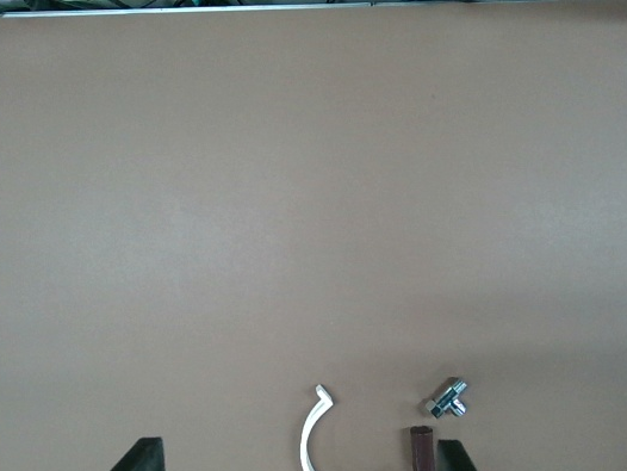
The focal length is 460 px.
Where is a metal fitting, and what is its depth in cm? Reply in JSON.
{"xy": [446, 400], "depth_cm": 59.2}
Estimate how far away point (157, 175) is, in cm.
59.9
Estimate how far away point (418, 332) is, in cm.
60.7
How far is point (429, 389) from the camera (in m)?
0.611
